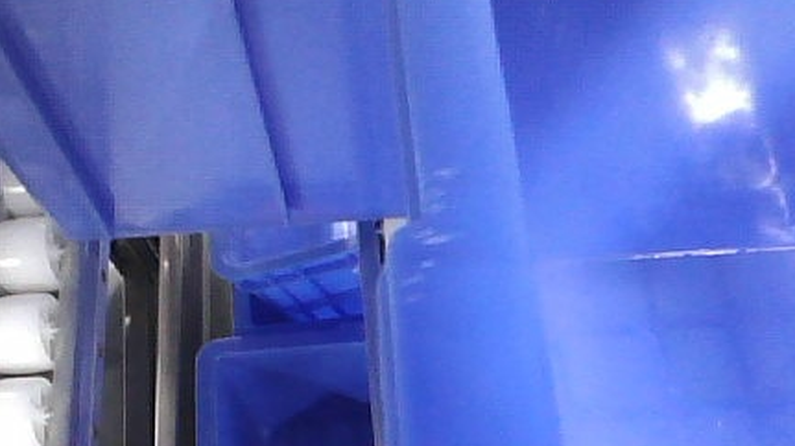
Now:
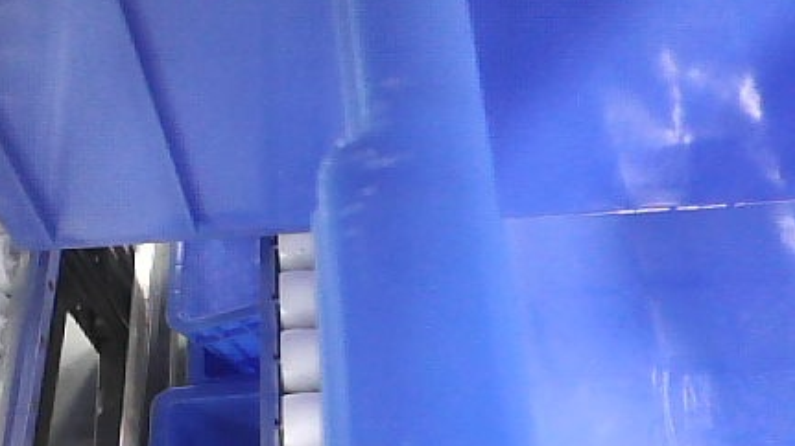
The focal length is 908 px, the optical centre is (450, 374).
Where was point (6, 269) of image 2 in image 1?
[48, 254]
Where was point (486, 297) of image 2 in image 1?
moved
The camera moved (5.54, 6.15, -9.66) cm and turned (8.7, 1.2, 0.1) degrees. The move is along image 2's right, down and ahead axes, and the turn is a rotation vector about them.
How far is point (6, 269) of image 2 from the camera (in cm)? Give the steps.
In image 1: (48, 254)
Lens distortion: small
Corrected for the turn = (48, 254) rotated by (-8.7, -1.2, -0.1) degrees = (28, 393)
Parallax in y = 393 - 269 = 124 px
Pixels from centre = 393 - 374 = 19 px
Depth = (focal length · move down - pixels from centre · move ahead) / parallax = (908 · 6.15 - 19 · (-9.66)) / 124 = (5584.2 - (-183.54)) / 124 = 5767.74 / 124 = 46.5 cm
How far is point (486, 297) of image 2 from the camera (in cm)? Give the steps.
In image 1: it moved, so can't triangulate
Depth by eye ≈ 10.6 cm
